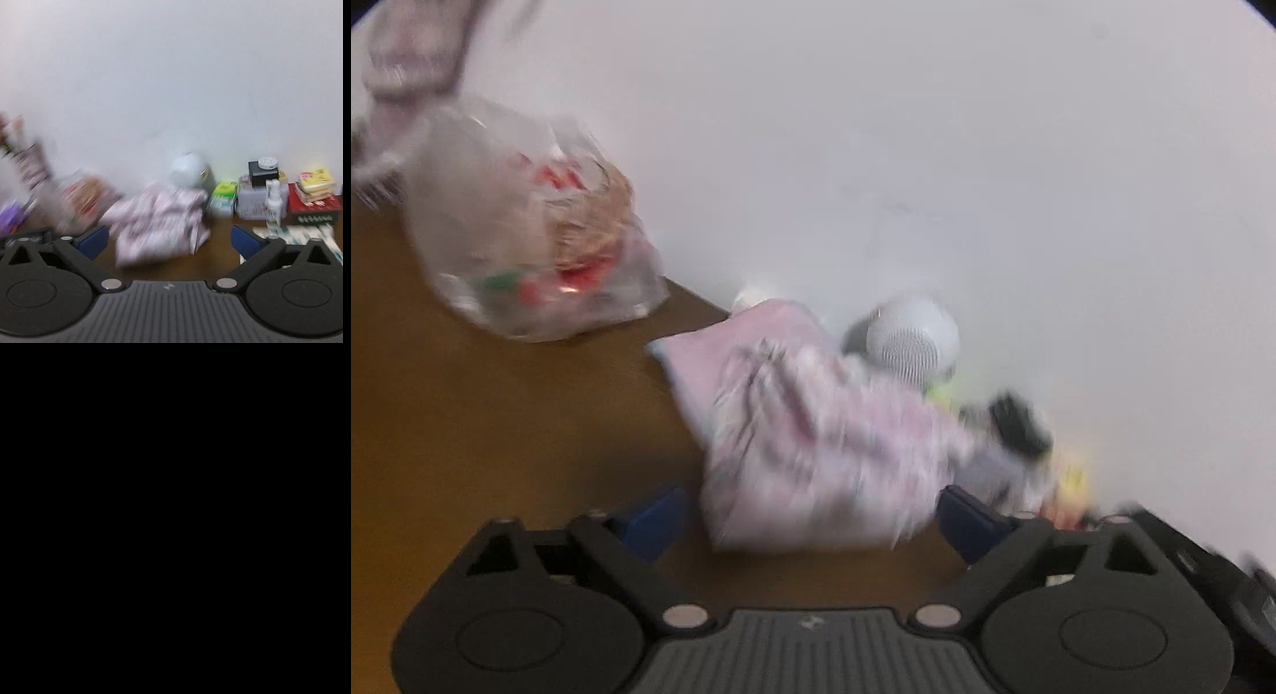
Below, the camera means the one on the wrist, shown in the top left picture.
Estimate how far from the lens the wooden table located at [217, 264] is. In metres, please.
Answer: 0.286 m
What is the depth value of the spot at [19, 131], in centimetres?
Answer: 63.5 cm
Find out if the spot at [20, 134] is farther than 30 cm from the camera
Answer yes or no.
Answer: yes
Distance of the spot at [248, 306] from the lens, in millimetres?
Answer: 44 mm
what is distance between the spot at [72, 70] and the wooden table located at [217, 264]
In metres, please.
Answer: 0.572 m
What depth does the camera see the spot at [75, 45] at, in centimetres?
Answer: 40.1 cm
